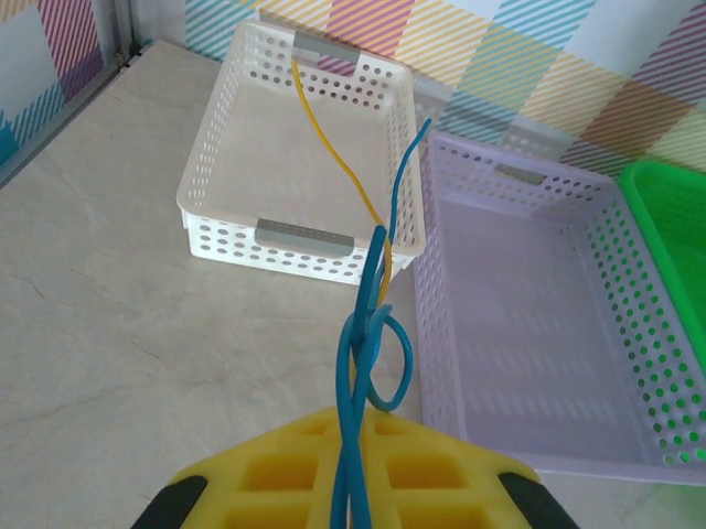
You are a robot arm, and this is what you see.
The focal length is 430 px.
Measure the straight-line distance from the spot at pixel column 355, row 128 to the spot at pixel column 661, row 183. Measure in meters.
0.393 m
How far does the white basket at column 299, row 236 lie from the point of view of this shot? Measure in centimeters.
34.4 cm
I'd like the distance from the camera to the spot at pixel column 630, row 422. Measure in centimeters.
42.9 cm
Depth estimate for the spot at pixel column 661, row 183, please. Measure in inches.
21.3 in
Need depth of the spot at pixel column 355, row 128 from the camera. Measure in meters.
0.561 m
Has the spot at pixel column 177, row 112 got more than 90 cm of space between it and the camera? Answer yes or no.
no
